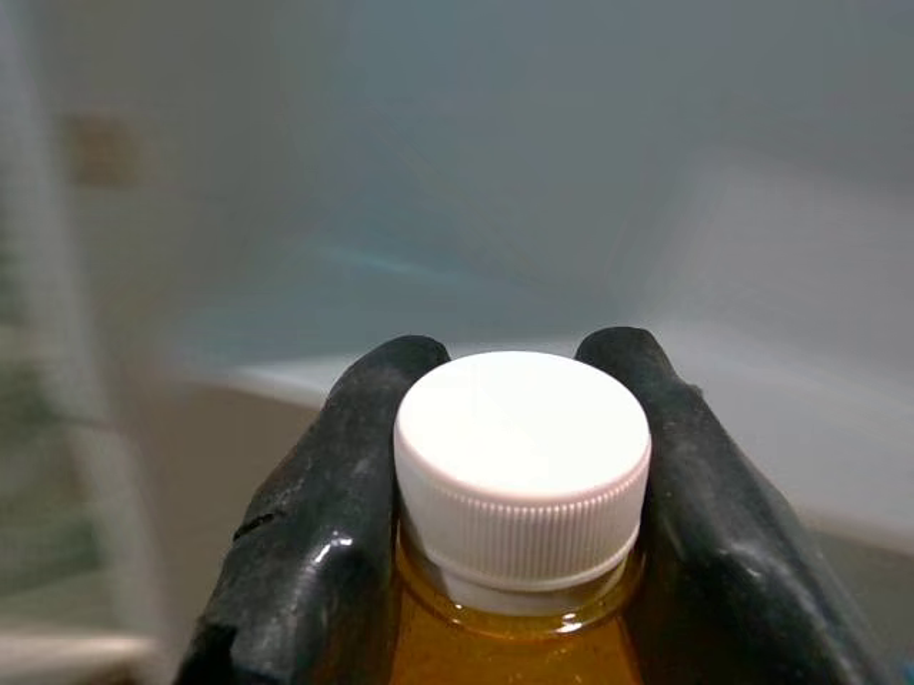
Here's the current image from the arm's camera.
For the white cap at (521, 464), the width is 2.6 cm.
The amber bottle at (513, 642) and the white cap at (521, 464) sit about 2.0 cm from each other.
